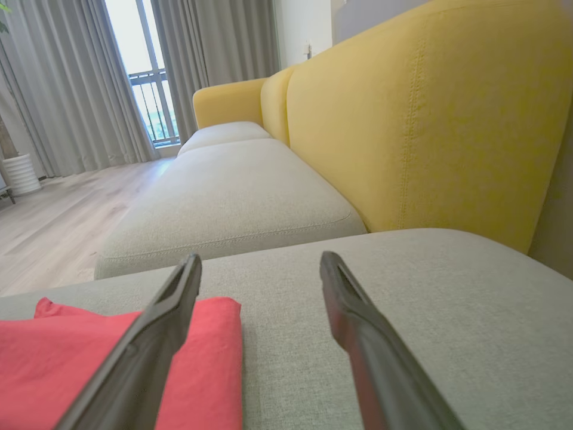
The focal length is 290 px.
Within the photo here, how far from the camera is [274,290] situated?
30.8 centimetres

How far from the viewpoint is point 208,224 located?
0.569 meters

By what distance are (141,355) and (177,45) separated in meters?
3.729

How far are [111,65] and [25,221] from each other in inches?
79.94

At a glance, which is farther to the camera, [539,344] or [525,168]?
[525,168]

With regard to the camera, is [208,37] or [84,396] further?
[208,37]

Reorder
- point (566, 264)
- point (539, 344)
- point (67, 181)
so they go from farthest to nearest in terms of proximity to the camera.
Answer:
point (67, 181) > point (566, 264) > point (539, 344)

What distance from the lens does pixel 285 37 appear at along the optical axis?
9.155 ft

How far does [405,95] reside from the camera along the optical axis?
1.622 feet

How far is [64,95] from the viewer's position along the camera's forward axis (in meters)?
3.055

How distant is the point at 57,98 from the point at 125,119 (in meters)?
0.751

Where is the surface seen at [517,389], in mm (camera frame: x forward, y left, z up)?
(196, -154, -116)

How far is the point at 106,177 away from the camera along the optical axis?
287.5 cm

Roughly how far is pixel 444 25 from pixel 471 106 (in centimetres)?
12.2

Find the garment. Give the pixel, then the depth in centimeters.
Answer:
(53, 359), 18.5 centimeters

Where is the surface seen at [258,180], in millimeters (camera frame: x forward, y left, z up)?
(785, 75, 92)

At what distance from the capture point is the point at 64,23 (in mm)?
2853

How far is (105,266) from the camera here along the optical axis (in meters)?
0.519
